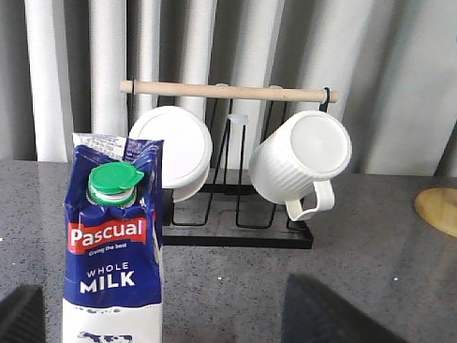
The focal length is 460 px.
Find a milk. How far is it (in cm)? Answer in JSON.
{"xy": [114, 296], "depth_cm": 30.4}
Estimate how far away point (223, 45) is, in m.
0.647
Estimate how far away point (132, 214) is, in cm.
28.6
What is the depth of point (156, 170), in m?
0.309
